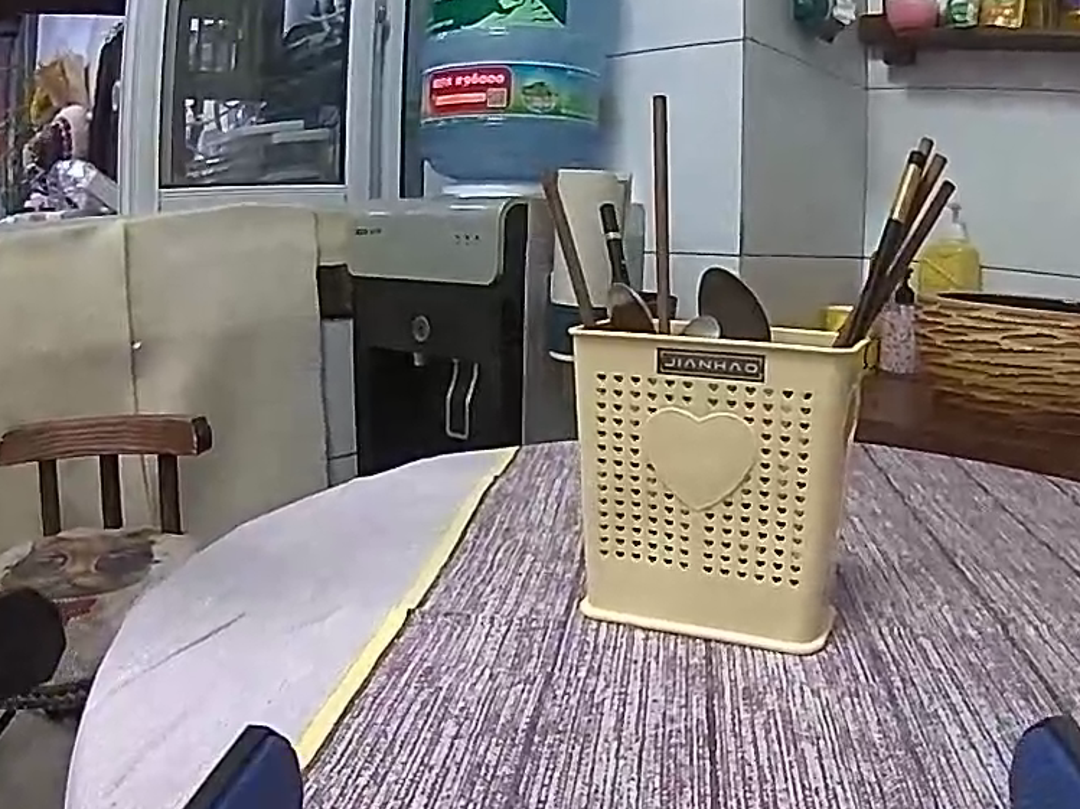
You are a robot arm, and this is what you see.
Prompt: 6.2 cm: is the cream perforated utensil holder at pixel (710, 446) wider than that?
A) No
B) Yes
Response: B

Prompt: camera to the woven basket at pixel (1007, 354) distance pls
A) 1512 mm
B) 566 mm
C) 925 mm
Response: C

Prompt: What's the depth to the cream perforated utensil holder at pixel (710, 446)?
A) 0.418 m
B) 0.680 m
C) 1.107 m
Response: A

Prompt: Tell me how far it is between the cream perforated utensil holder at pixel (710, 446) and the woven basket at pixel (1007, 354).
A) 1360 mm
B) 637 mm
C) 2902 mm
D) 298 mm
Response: B

